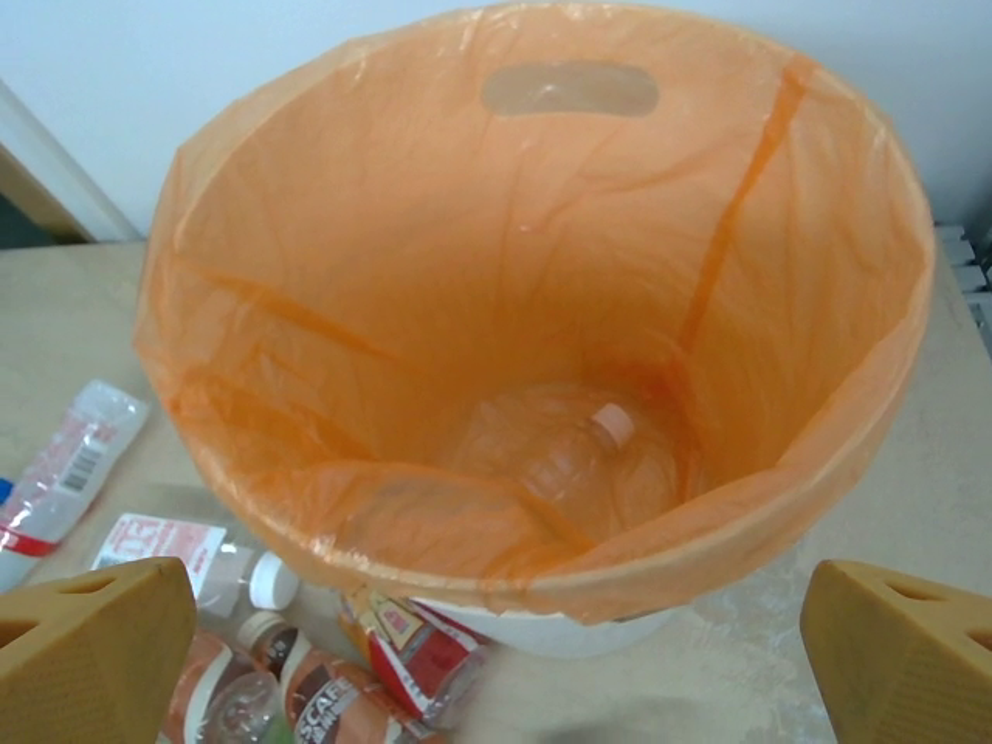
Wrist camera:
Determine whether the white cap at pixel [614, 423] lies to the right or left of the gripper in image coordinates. right
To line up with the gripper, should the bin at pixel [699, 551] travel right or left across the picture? left
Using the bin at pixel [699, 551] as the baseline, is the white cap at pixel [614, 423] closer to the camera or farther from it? farther
